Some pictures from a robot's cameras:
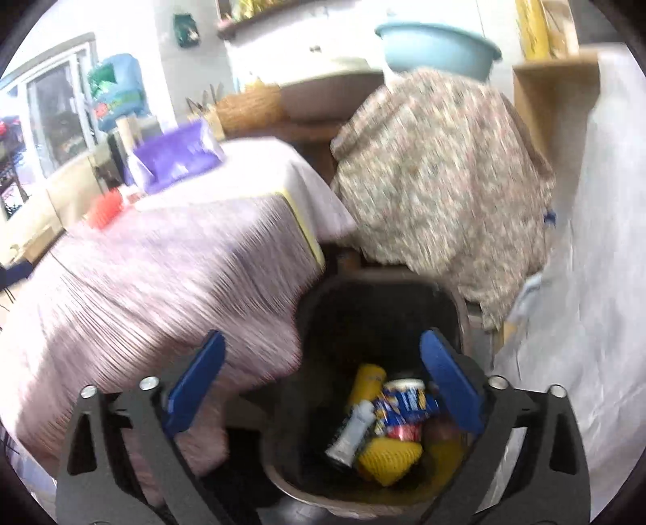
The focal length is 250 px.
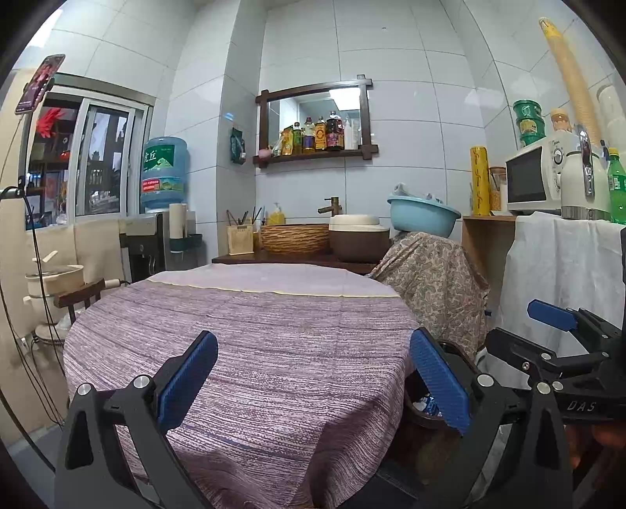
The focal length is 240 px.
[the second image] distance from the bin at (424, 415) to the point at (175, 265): 116.5 cm.
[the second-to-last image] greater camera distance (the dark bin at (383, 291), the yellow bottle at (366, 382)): The yellow bottle.
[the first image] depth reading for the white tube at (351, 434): 32.8 cm.
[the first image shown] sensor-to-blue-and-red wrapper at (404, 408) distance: 36.2 cm.
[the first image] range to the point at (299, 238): 23.8 cm.
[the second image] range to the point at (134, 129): 98.6 cm.
